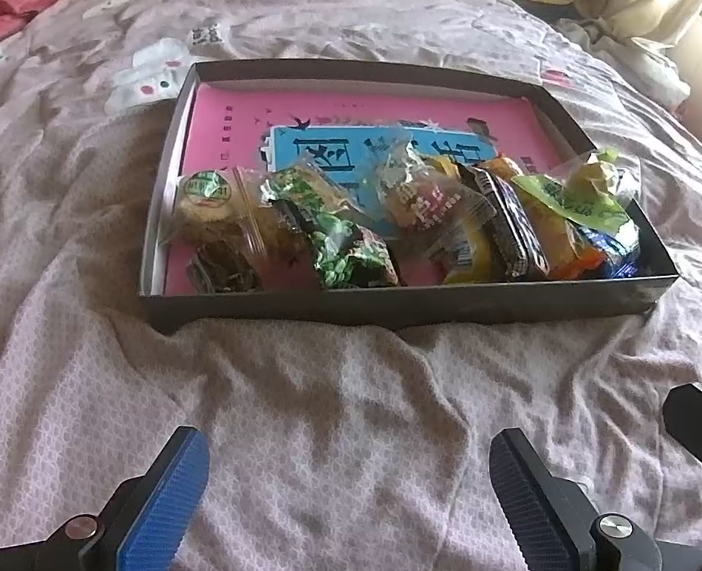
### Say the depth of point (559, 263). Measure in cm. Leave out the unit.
23.0

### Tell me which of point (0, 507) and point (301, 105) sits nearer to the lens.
point (0, 507)

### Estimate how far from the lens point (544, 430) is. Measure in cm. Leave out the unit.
19.9

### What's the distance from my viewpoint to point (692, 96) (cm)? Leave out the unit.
130.6

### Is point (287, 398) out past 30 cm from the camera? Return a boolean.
false

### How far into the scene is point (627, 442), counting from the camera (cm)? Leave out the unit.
19.9

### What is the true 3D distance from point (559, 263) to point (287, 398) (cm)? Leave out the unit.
15.8

